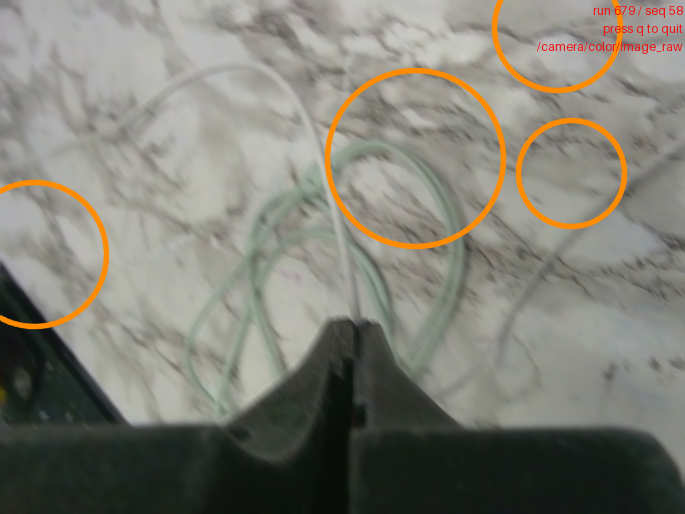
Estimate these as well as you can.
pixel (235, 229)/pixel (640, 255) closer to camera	pixel (640, 255)
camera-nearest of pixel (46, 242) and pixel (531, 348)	pixel (531, 348)
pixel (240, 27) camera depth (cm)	30.7
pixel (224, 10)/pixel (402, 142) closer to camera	pixel (402, 142)
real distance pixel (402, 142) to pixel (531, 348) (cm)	10.9
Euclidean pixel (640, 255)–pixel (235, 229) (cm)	21.8
